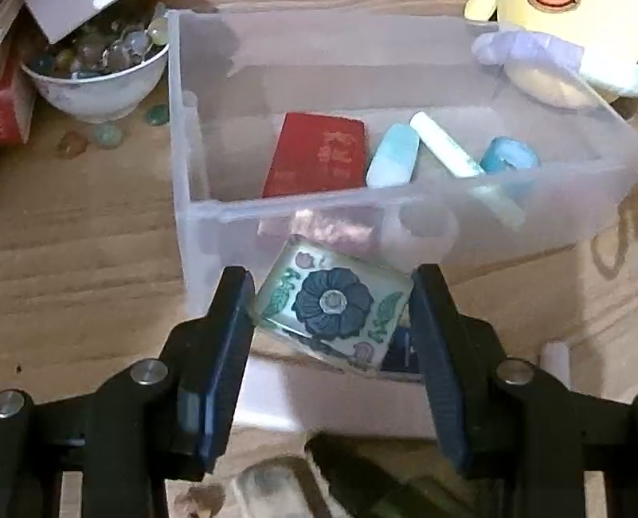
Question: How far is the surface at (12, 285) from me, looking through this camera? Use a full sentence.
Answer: The range from the camera to the surface at (12, 285) is 8.4 inches.

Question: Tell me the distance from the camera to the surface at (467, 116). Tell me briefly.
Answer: The depth of the surface at (467, 116) is 14.0 inches.

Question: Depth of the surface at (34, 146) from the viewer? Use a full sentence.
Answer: From the look of it, the surface at (34, 146) is 10.8 inches from the camera.

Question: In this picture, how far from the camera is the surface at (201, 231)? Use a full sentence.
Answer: The z-distance from the camera to the surface at (201, 231) is 6.6 inches.

